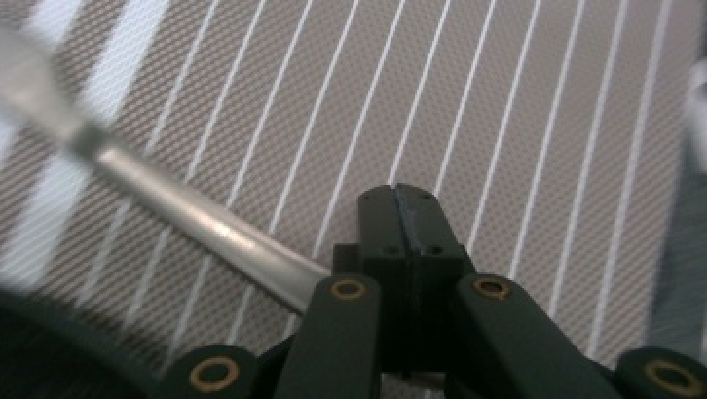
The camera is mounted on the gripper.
- If I'm looking through this camera, how far away is the knife near 184,218?
- Approximately 10.6 centimetres
- Now determine: the point at 353,312 or the point at 688,183, which is farther from the camera?
- The point at 688,183
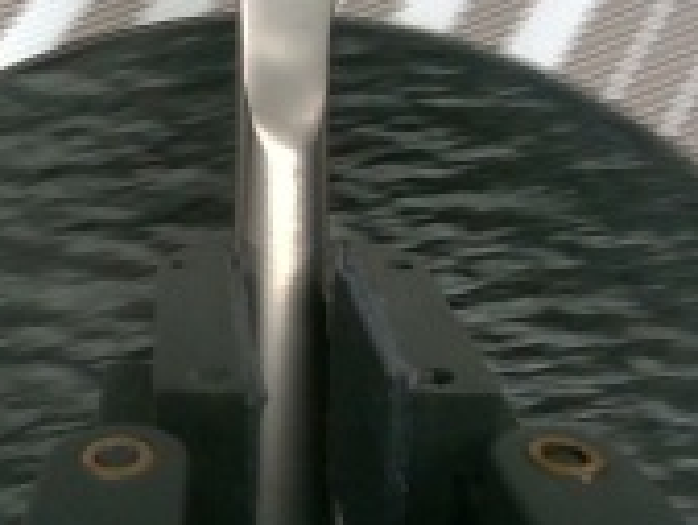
- If I'm looking through this camera, how far away is the point at 419,460?
- Approximately 7.6 centimetres
- Now determine: the point at 431,522 or the point at 419,72, which is farther from the camera?
- The point at 419,72
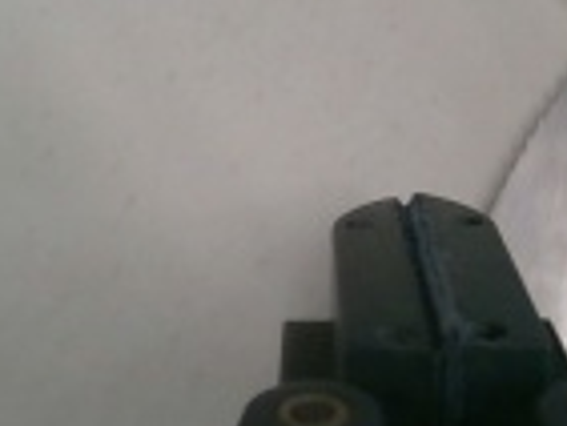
- If I'm looking through this camera, how far away is the point at 456,42?
- Approximately 12.3 centimetres
- Now determine: the point at 464,223 or the point at 82,98, which is farther from the camera?
- The point at 82,98
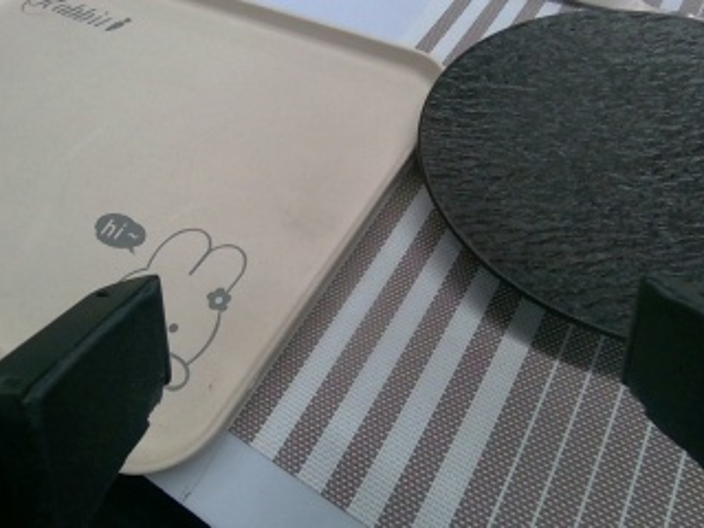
- If I'm looking through this camera, how far away is the plate near 630,166?
- Approximately 23.2 centimetres
- Now determine: the point at 289,137 or the point at 617,166, which is farther from the camera?
- The point at 289,137
